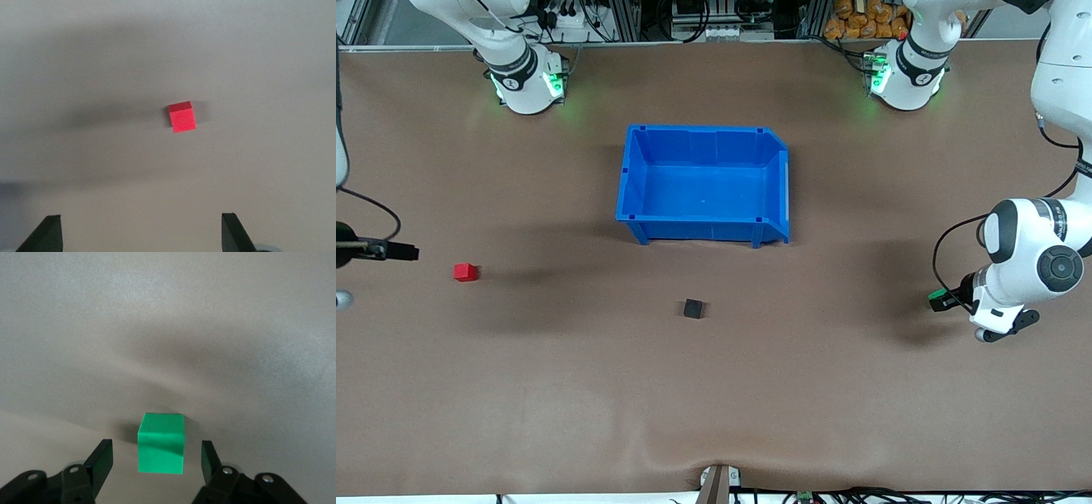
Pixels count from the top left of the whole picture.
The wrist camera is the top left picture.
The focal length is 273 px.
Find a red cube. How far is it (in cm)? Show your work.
Position in the image: (181, 117)
Endpoints: (180, 103), (185, 130)
Size in pixels = √((185 - 180)² + (130 - 103)²) = 27 px
Real size ≈ 4.2 cm
Distance = focal length · real size / size in pixels = 273 · 4.2 / 27 = 42.5 cm
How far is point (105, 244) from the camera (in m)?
0.549
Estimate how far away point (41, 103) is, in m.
0.430
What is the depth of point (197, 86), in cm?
42.0
